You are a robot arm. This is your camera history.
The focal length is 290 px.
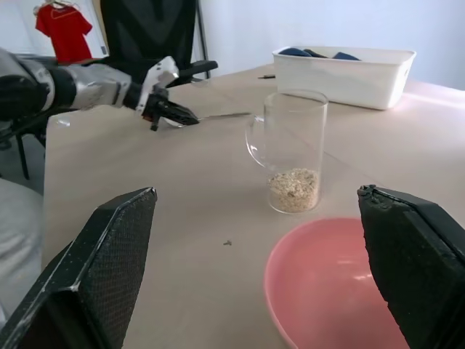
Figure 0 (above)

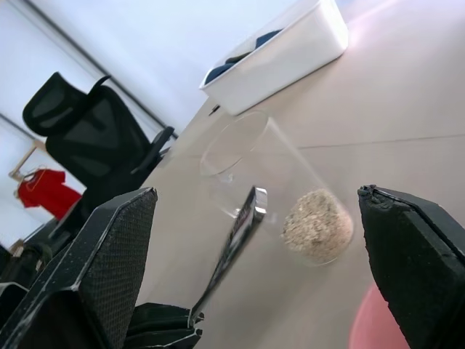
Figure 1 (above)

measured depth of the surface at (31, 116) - 114.4cm
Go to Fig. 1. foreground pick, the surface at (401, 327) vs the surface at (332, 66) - the surface at (401, 327)
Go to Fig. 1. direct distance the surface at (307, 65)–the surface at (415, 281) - 44.3cm
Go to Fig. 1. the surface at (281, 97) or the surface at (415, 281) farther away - the surface at (281, 97)
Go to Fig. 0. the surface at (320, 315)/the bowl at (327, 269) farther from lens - the bowl at (327, 269)
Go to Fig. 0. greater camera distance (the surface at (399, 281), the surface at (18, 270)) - the surface at (18, 270)
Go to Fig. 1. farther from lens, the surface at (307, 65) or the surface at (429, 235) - the surface at (307, 65)
